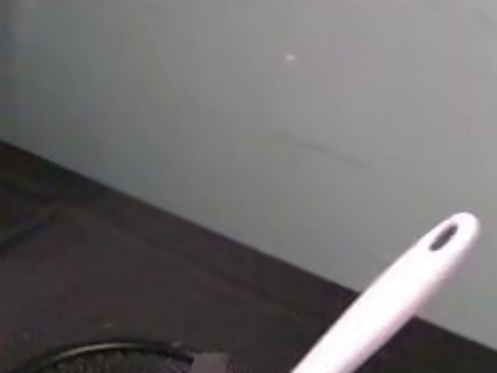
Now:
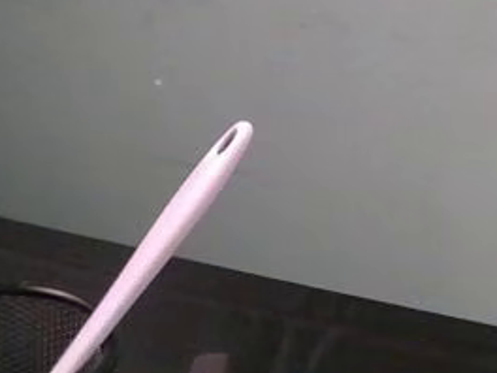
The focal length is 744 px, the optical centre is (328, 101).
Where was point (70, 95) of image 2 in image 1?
[198, 57]
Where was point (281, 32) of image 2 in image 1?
[429, 25]
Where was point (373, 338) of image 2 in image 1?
out of view
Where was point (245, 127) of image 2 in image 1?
[469, 220]
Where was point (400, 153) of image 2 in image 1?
out of view
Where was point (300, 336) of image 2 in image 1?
out of view
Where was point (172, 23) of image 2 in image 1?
out of view
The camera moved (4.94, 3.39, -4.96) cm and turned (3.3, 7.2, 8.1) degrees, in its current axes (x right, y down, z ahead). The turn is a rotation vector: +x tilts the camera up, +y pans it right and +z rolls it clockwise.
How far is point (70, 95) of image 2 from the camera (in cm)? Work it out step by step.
In image 1: (198, 57)
Lens distortion: small
Without the rotation = (198, 57) rotated by (-3.3, -7.2, -8.1) degrees = (97, 125)
Shift in y = 125 - 95 = 30 px
Pixels from centre = 125 - 101 = 24 px
Depth = (focal length * move down - pixels from centre * move ahead) / shift = (744 * 3.39 - 24 * (-4.96)) / 30 = (2522.16 - (-119.04)) / 30 = 2641.2 / 30 = 88.0 cm
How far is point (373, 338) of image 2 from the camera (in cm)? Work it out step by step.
In image 1: out of view, so can't triangulate
Estimated depth ~ 45.4 cm
